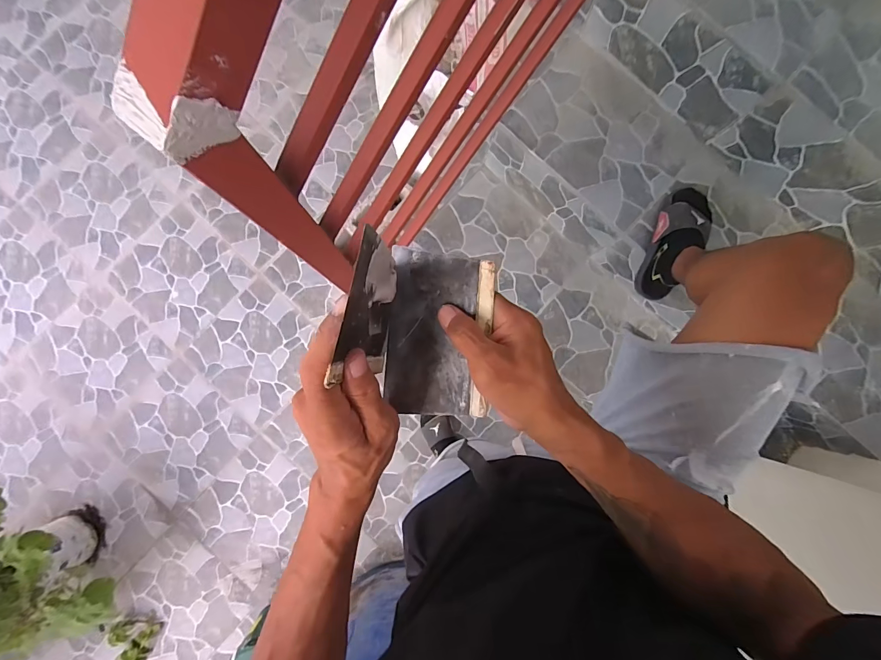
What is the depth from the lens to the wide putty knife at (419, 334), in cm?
30.5
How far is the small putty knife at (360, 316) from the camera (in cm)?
25.9
